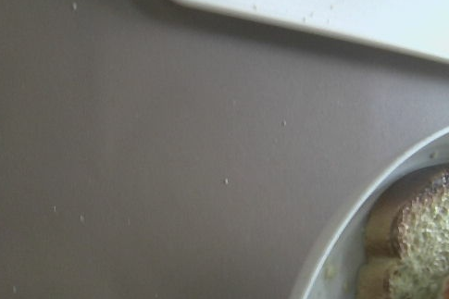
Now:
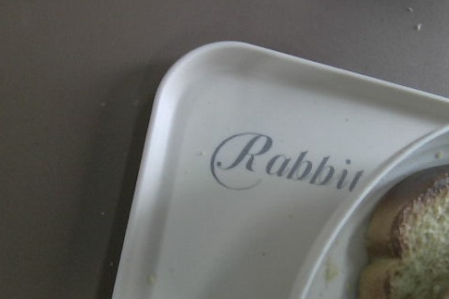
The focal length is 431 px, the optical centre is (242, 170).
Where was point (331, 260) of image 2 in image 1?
moved
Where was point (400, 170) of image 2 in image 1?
moved
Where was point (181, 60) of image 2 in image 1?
out of view
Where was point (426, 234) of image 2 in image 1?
moved
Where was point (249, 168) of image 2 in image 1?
out of view
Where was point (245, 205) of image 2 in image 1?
out of view
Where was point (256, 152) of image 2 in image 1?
out of view
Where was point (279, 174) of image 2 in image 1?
out of view
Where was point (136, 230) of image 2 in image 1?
out of view
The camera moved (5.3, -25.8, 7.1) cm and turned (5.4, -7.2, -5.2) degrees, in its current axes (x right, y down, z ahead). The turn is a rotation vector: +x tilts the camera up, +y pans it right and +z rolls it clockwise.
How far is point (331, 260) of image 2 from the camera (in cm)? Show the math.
In image 1: it moved, so can't triangulate
Estimated depth: about 16.6 cm
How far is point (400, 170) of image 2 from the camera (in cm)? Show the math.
In image 1: it moved, so can't triangulate
Estimated depth: about 17.5 cm
